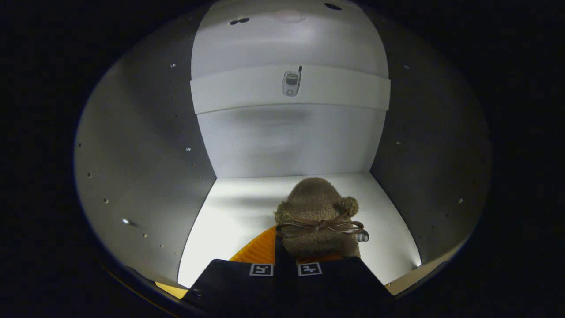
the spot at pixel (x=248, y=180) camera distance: 10 in
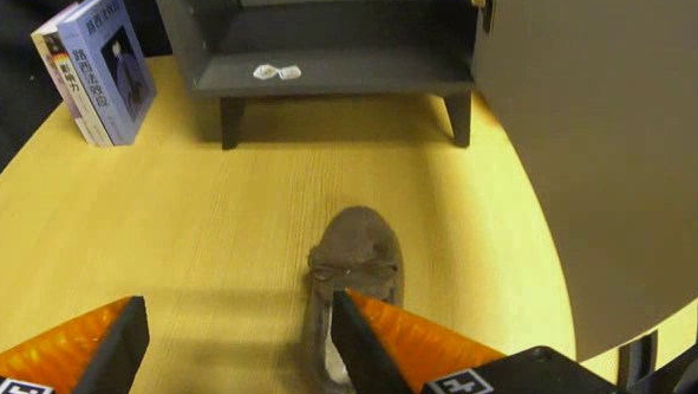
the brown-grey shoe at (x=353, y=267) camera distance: 13 in
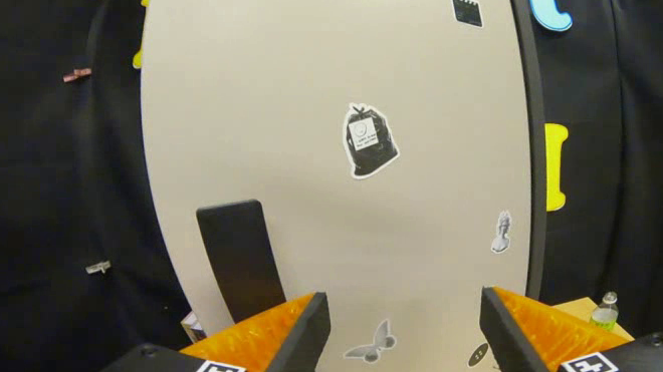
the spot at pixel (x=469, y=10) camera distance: 10 in
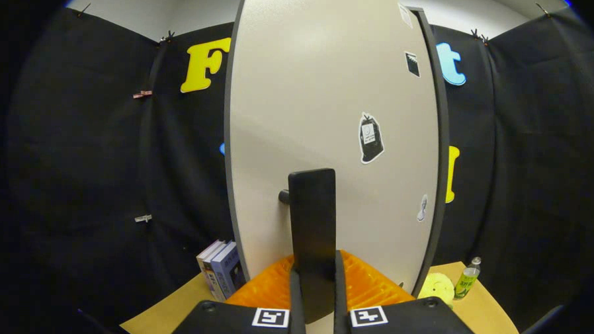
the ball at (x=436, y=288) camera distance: 18 in
